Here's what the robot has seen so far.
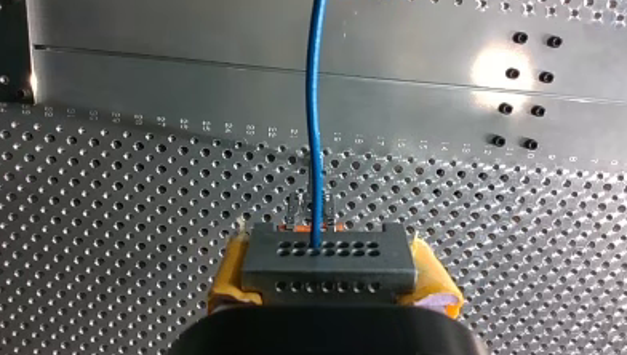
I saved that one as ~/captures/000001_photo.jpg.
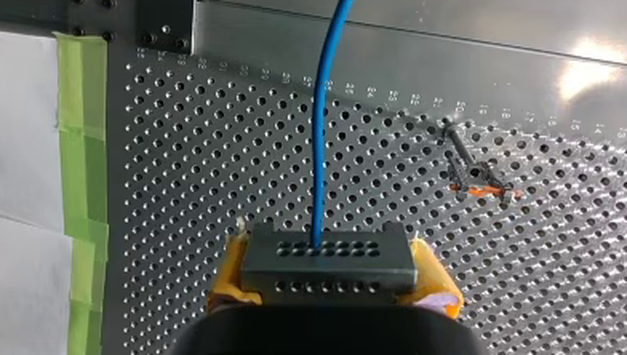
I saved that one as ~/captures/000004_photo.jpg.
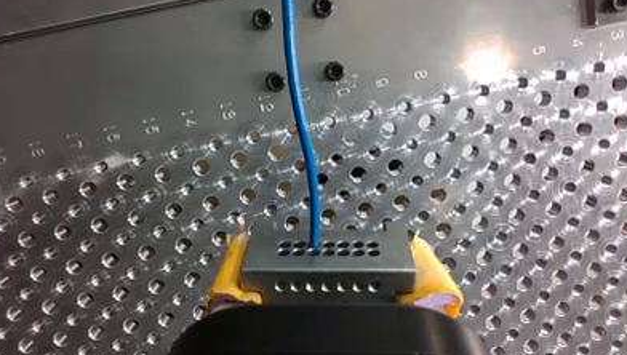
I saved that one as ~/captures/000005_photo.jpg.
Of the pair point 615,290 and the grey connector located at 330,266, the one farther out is point 615,290.
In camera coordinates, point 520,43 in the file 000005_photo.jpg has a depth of 0.242 meters.
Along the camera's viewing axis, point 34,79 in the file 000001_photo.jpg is 0.427 meters out.
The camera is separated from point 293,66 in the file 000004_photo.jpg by 0.441 meters.
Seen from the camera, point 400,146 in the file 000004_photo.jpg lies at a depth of 0.448 meters.
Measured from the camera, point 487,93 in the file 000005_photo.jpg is 0.248 meters away.
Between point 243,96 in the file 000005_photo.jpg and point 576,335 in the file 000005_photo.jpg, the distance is 0.232 meters.
